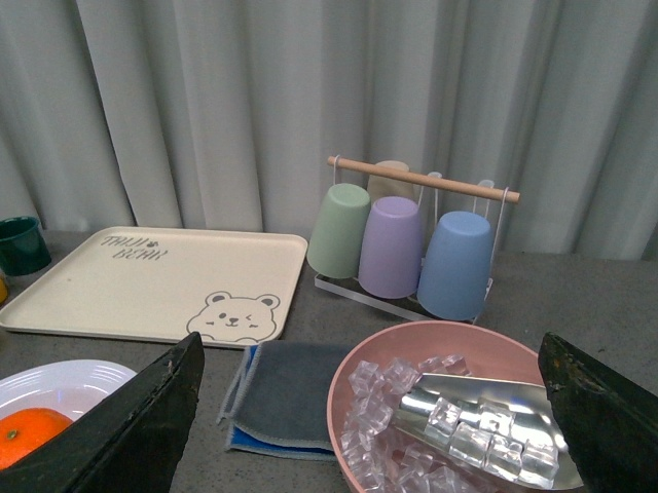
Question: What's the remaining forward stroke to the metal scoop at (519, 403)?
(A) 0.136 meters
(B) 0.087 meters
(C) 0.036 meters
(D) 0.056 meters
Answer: A

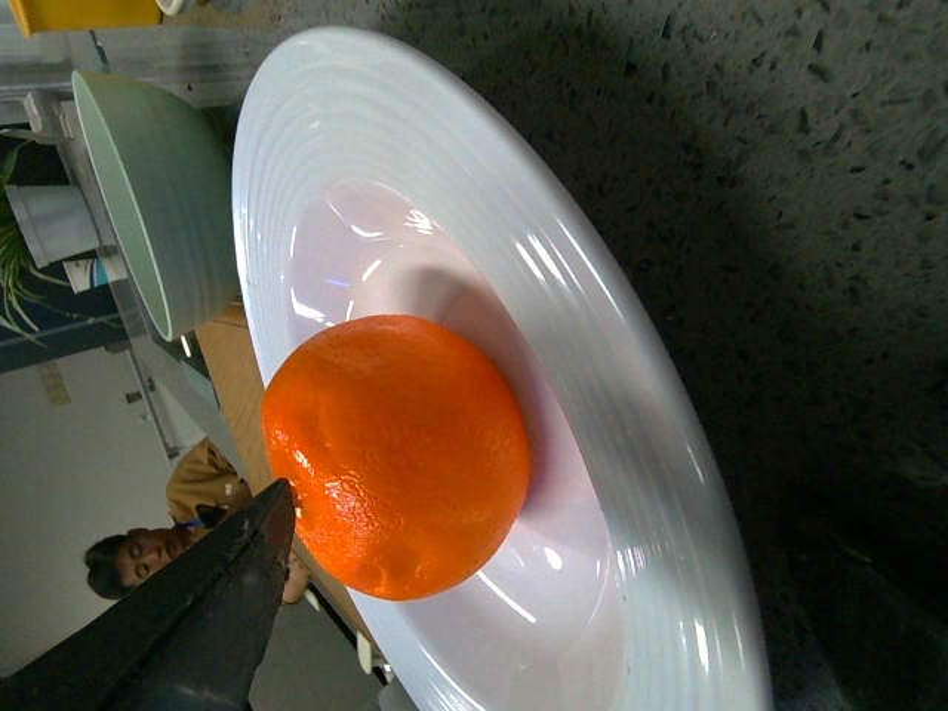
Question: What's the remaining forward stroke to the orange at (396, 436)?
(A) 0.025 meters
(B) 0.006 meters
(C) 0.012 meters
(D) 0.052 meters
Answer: A

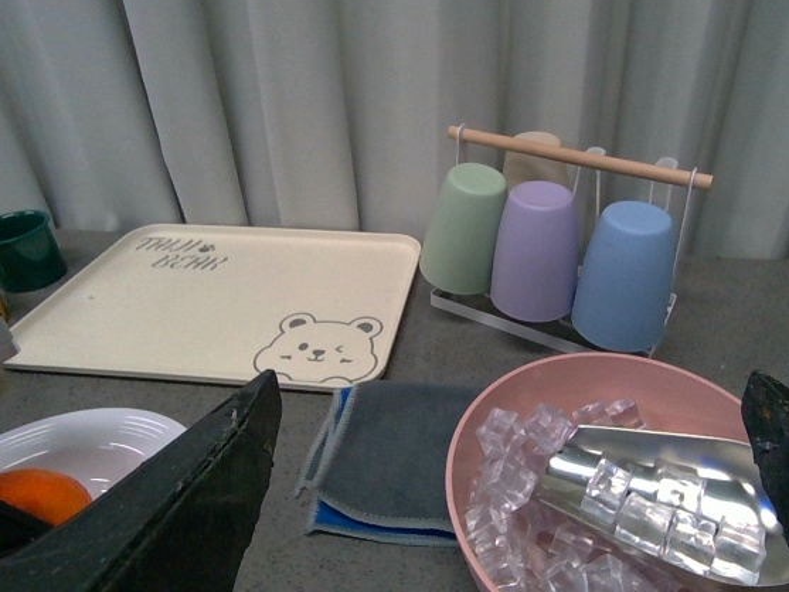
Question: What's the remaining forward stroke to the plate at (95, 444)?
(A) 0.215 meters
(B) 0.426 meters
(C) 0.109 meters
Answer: A

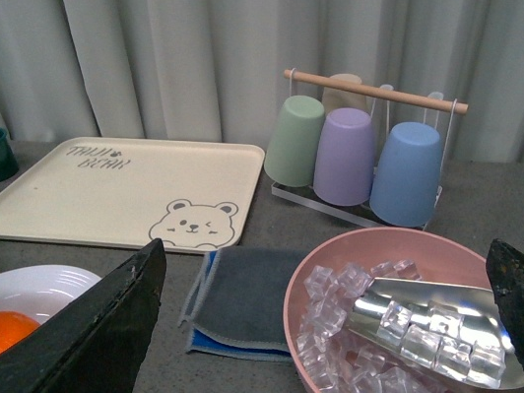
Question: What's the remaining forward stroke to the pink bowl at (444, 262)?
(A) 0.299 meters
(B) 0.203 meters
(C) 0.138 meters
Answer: B

